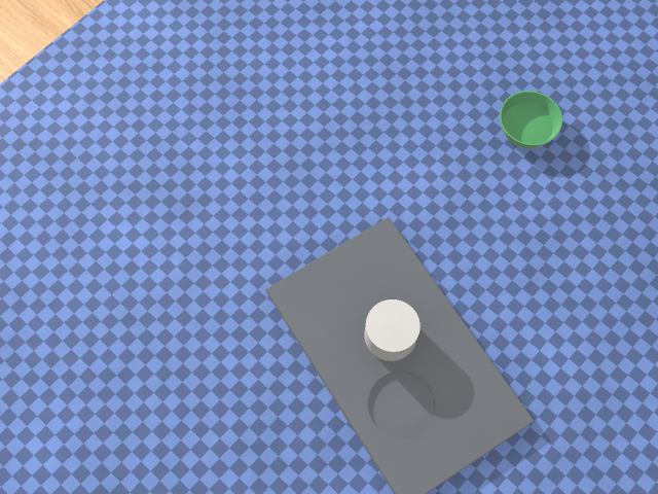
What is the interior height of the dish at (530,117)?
Approximately 1.2 cm

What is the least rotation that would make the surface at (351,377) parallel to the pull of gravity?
Approximately 90°

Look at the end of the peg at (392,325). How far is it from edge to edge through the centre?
Approximately 3.9 cm

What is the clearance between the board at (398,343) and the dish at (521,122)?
Approximately 12.1 cm

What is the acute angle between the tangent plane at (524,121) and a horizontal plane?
Approximately 0°

